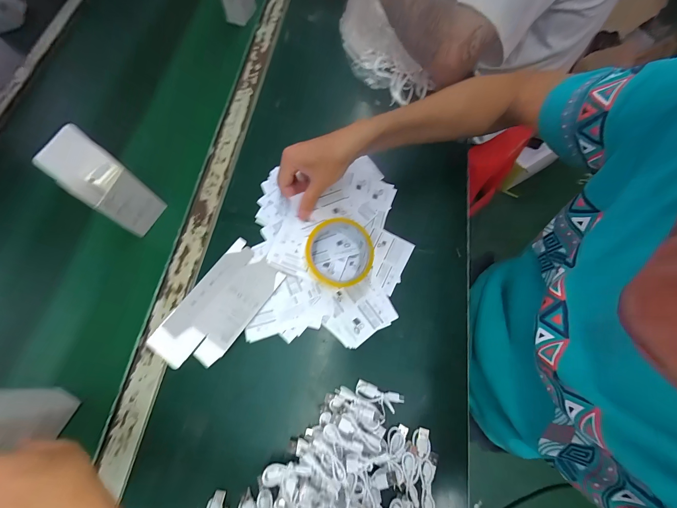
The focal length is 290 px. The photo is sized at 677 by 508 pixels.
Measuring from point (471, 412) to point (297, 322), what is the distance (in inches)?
13.32

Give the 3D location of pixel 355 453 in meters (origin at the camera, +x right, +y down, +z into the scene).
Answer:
(0.019, 0.230, 0.334)

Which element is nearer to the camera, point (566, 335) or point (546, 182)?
point (566, 335)

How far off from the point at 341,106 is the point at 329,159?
0.771ft

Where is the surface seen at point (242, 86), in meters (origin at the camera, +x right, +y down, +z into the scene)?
(-0.182, -0.315, 0.545)

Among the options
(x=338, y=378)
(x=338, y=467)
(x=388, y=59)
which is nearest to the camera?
(x=338, y=467)

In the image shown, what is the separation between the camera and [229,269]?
0.422m

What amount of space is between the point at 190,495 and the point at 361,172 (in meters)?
0.486

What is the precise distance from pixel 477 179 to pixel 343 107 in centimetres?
54.2

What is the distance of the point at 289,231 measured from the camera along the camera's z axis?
1.431 ft

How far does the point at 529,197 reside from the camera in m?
1.216

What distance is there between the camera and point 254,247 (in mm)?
442

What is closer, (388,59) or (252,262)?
(252,262)

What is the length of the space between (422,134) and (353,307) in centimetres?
26.1

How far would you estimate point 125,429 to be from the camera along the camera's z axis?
36.0cm

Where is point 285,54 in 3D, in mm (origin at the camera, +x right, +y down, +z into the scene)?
(-105, -393, 572)

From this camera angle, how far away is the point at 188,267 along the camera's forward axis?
43.3 cm

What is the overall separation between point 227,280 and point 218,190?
0.161 metres

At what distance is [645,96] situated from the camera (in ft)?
0.821

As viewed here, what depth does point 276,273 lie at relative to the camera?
41.9 centimetres

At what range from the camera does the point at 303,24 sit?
598 millimetres

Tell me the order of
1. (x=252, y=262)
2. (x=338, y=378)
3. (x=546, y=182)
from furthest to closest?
(x=546, y=182) > (x=252, y=262) > (x=338, y=378)

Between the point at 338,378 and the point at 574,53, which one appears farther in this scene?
the point at 574,53
